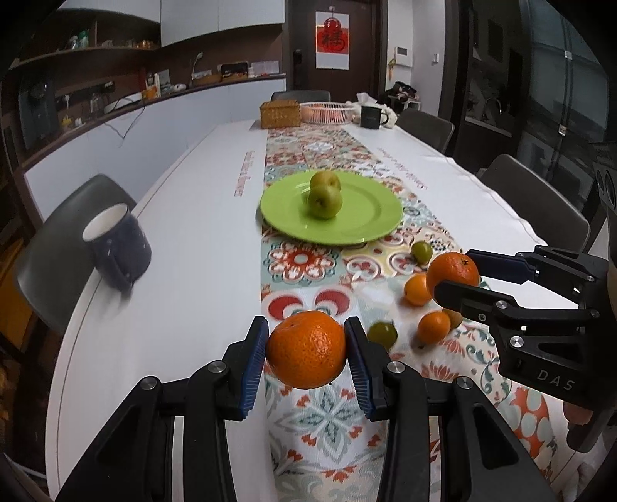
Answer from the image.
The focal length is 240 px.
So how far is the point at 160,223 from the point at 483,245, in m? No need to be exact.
0.56m
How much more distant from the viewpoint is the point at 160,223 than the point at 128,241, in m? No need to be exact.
0.13m
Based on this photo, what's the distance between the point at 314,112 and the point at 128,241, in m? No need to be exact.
0.90m
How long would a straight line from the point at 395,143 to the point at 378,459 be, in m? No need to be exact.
0.84m
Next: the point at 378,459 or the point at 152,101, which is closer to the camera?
the point at 378,459
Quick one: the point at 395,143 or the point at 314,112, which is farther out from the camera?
the point at 314,112
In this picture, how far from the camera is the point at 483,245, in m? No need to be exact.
0.31m
